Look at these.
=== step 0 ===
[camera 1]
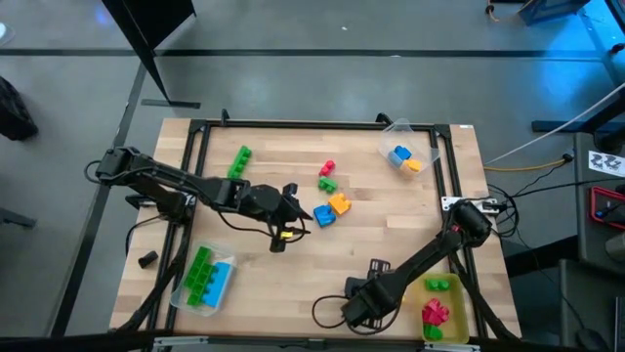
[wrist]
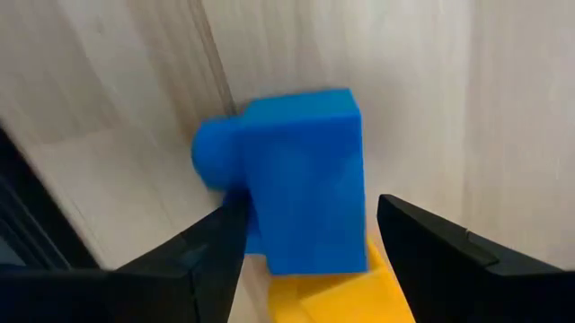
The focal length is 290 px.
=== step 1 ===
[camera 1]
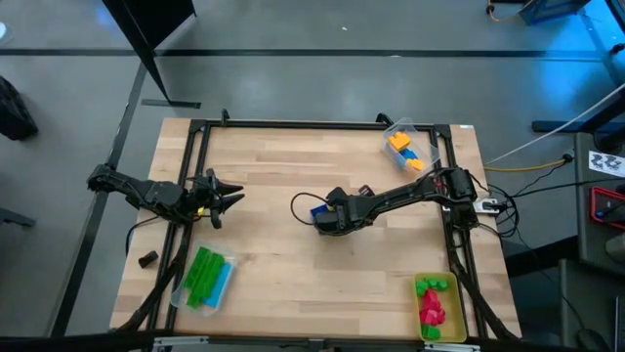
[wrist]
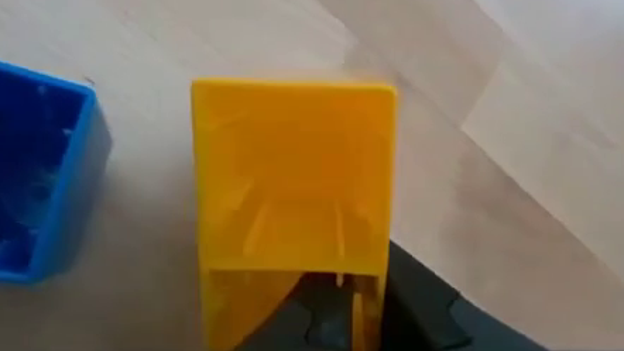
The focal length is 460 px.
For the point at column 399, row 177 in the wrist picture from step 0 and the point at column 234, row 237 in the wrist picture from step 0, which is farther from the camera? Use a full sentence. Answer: The point at column 399, row 177 in the wrist picture from step 0 is farther.
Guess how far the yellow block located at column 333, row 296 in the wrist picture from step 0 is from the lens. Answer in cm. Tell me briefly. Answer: 12.3 centimetres or so.
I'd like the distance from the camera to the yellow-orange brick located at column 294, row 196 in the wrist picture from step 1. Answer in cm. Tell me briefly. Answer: 8.3 centimetres from the camera.
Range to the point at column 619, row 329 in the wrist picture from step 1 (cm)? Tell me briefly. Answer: 17.8 centimetres from the camera.
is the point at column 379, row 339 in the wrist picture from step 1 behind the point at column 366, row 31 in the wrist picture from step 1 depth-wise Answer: No
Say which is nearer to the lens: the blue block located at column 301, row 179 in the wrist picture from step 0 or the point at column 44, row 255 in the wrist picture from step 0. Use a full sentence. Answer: The blue block located at column 301, row 179 in the wrist picture from step 0 is nearer the lens.
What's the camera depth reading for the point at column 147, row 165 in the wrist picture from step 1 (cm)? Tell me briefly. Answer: I'd estimate 13.2 centimetres.
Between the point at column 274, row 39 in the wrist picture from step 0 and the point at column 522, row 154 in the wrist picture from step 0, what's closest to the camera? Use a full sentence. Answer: The point at column 274, row 39 in the wrist picture from step 0 is closer.
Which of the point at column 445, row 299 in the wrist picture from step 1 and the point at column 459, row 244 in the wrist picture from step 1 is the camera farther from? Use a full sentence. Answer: The more distant is the point at column 459, row 244 in the wrist picture from step 1.
